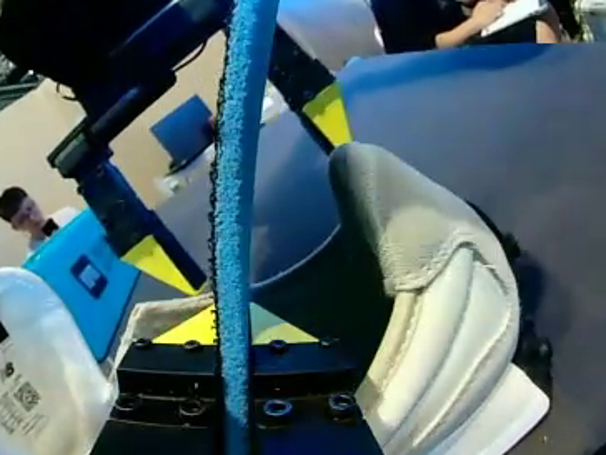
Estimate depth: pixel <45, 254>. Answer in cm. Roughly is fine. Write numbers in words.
thirty-five centimetres
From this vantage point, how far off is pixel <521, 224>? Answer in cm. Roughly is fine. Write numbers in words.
nineteen centimetres
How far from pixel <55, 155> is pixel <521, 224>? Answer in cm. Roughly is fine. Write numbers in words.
twenty-six centimetres
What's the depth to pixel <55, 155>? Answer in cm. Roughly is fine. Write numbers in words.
fourteen centimetres
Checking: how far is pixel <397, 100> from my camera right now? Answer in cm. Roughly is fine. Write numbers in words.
forty-seven centimetres
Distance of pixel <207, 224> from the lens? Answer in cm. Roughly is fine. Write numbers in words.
fifty-five centimetres
